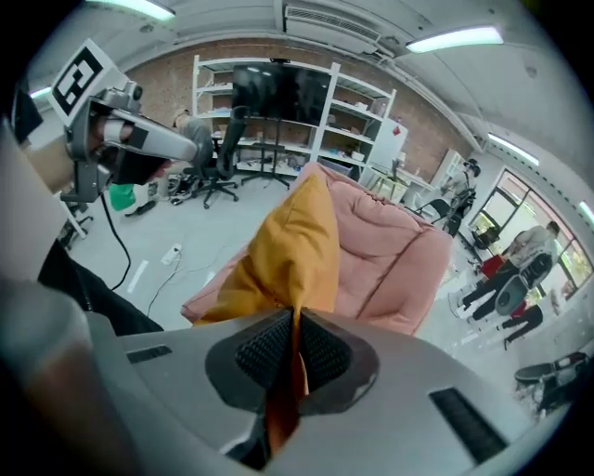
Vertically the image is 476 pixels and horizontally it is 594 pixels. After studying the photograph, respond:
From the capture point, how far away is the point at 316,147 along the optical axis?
1.98 metres

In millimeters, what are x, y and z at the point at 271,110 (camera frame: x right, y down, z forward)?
(-352, -1713, 1457)

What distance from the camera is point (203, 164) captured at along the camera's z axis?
1297mm

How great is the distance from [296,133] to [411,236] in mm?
2836

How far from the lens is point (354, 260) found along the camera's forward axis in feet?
1.72

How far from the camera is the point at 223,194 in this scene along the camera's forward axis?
70.32 inches

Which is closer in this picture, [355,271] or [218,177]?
[355,271]

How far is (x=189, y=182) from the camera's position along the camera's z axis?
5.483 feet

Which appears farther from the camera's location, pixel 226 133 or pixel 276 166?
pixel 276 166

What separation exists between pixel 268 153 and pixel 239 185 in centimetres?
96.6

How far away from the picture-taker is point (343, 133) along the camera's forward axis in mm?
1845

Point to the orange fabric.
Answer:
(287,242)

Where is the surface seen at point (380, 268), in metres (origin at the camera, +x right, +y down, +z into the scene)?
(0.307, 0.108, 0.478)

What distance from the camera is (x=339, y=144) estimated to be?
2.44 m

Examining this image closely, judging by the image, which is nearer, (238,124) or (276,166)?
(238,124)

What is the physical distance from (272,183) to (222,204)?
0.94m

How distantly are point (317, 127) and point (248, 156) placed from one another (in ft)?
4.76

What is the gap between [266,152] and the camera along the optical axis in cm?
241.4
